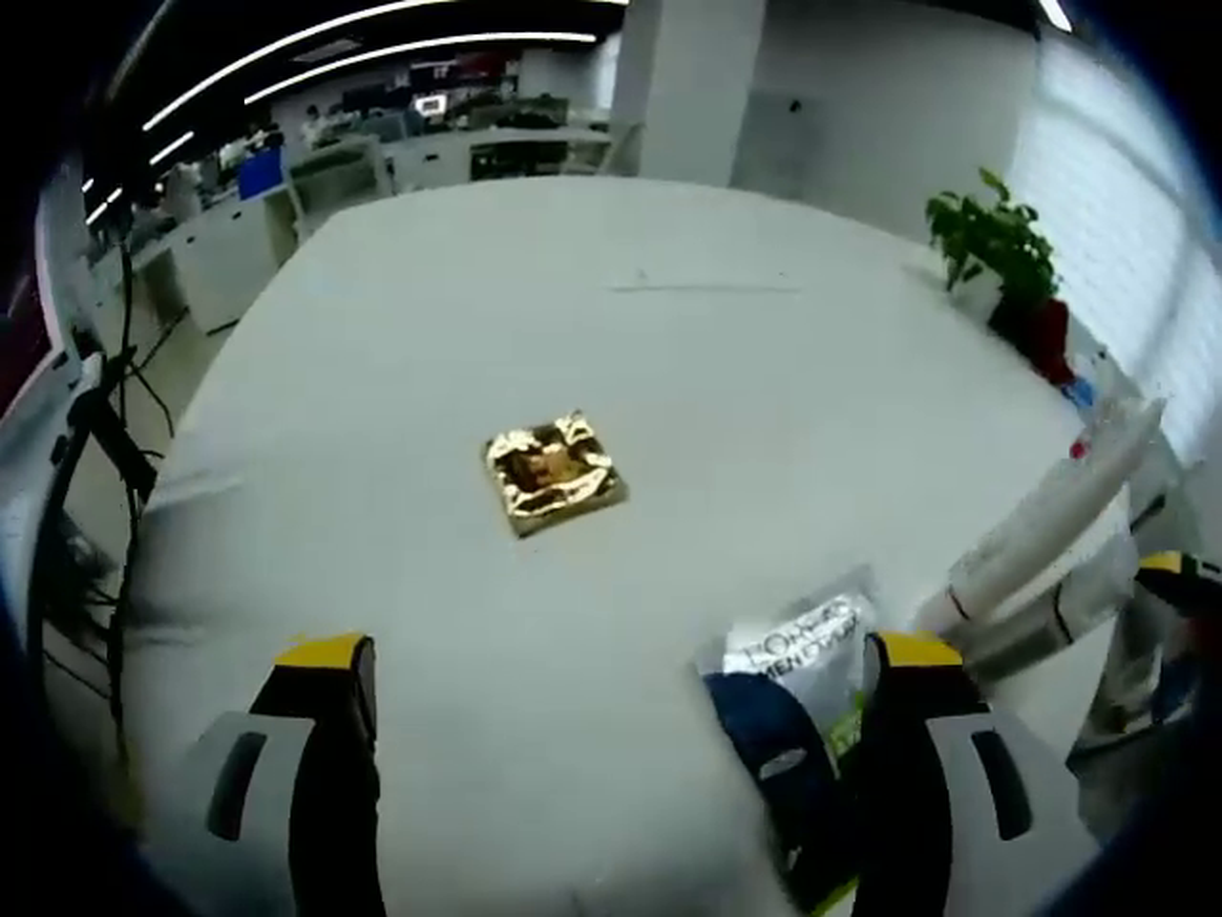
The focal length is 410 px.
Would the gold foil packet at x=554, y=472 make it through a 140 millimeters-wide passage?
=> yes
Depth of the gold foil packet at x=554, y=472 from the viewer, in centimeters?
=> Somewhere near 21.8 centimeters.
